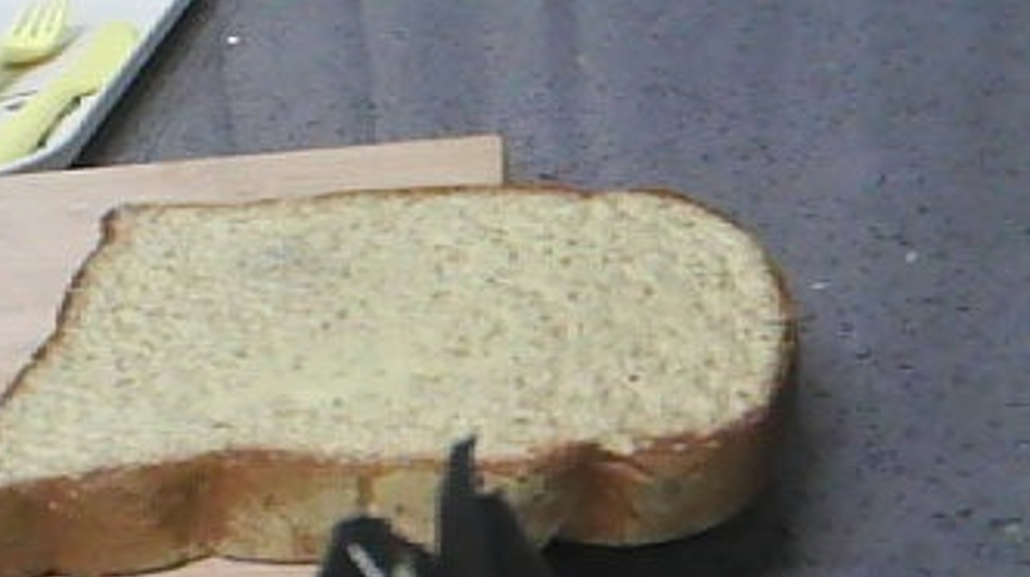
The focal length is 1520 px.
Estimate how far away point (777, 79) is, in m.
0.478
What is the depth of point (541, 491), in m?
0.236
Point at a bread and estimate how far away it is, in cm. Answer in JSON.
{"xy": [255, 376], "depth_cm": 26.9}
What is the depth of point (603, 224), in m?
0.311
